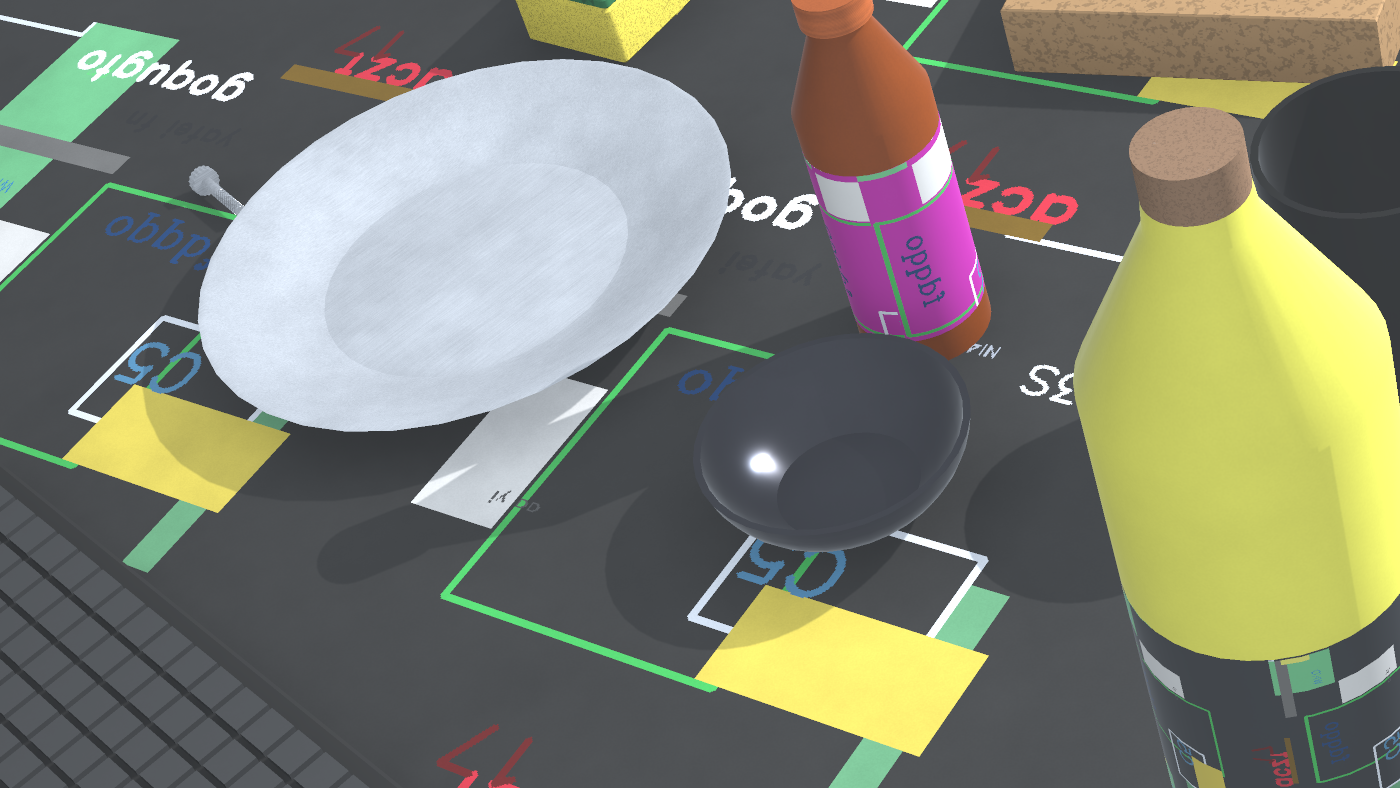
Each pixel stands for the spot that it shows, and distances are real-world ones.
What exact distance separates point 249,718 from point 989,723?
11.58 inches

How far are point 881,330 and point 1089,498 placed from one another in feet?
0.410

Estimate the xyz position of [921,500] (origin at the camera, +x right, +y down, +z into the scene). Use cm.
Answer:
(8.4, 4.1, 105.7)

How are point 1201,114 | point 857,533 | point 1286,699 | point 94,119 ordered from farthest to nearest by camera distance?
point 94,119 → point 857,533 → point 1286,699 → point 1201,114

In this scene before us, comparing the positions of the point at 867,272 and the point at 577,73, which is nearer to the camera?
the point at 867,272

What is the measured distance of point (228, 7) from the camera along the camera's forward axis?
60.00 inches

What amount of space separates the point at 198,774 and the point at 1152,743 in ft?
1.206

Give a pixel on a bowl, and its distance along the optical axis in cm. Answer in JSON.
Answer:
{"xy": [834, 441], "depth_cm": 113.3}

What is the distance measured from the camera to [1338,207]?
1085mm

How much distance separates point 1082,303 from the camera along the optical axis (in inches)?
45.63

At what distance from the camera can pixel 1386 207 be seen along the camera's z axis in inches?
42.78

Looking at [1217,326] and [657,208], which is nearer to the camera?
[1217,326]

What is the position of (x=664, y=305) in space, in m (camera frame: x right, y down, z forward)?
(-0.015, -0.038, 1.194)

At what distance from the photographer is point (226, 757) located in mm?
1077

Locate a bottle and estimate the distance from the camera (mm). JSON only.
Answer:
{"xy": [1247, 477], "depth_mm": 744}

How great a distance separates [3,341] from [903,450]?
48.4 centimetres

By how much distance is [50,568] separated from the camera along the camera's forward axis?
1.189 m

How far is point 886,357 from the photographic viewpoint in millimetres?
1127

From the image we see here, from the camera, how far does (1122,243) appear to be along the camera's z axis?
1.180 m
